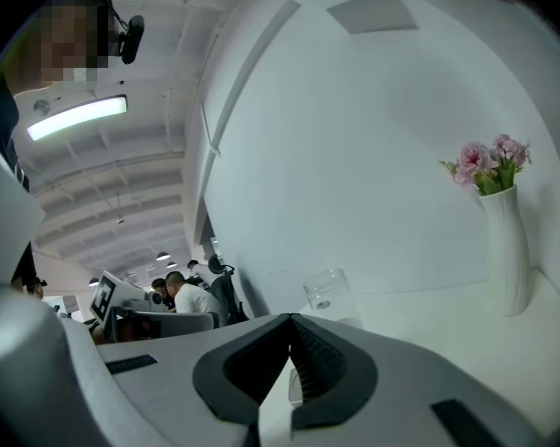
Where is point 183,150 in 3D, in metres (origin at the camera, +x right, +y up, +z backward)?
(-1.750, 1.341, -2.404)

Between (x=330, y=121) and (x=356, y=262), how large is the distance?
523 millimetres

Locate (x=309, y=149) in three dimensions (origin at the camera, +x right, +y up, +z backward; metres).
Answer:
(0.112, 0.297, -0.567)

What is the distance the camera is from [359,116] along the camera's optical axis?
0.384 m

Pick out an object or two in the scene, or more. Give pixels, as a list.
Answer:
- cup (327,291)

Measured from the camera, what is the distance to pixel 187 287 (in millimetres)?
1117

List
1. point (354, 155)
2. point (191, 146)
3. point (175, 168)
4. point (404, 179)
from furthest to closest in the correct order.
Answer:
point (175, 168)
point (191, 146)
point (354, 155)
point (404, 179)

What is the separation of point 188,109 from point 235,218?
193.2 centimetres

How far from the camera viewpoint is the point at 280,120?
64.9cm

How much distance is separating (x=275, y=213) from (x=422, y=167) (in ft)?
2.216

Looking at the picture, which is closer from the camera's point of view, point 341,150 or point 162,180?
point 341,150

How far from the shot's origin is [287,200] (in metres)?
0.739

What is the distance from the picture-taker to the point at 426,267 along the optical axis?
0.312 metres

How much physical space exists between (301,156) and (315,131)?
0.118m

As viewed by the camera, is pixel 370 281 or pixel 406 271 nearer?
pixel 406 271

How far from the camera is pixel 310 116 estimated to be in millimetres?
522

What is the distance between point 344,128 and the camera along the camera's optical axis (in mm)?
434

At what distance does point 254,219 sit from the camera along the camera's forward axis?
1.040 m
